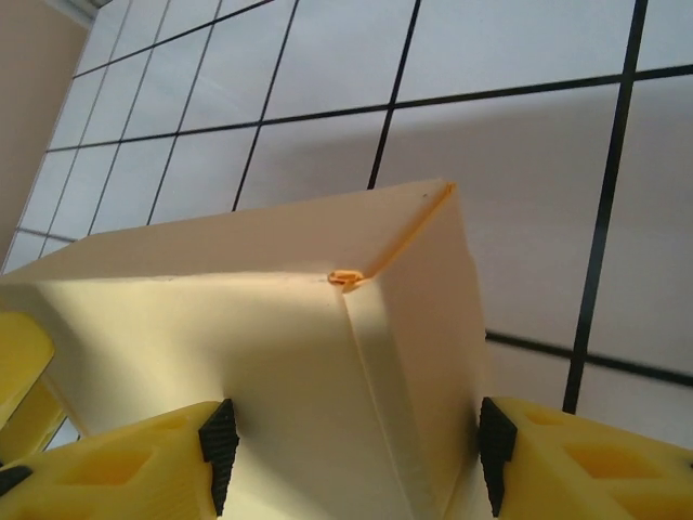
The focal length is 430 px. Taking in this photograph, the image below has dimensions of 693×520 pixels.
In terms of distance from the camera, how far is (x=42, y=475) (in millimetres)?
62

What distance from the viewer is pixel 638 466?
0.064 m

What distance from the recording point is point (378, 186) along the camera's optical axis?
20.4 cm

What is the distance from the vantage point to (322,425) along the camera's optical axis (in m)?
0.078

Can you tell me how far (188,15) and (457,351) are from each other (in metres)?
0.411

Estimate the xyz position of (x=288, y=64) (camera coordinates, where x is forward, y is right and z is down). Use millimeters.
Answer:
(271, -37, -127)

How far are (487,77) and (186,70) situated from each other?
26.9 cm

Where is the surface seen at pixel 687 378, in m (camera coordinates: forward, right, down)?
(0.120, 0.097, 0.032)

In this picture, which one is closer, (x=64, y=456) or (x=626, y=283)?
(x=64, y=456)

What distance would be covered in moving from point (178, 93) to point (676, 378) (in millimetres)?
371

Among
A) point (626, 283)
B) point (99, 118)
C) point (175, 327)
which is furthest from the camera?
point (99, 118)

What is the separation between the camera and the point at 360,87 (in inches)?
8.97

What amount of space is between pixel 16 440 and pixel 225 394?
126 millimetres

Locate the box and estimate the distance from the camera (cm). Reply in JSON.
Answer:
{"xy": [325, 368], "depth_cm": 7.1}

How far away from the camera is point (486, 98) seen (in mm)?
181

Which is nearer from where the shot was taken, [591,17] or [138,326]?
[138,326]

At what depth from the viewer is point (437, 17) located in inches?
8.20

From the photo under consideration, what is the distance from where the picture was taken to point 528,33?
0.582 ft
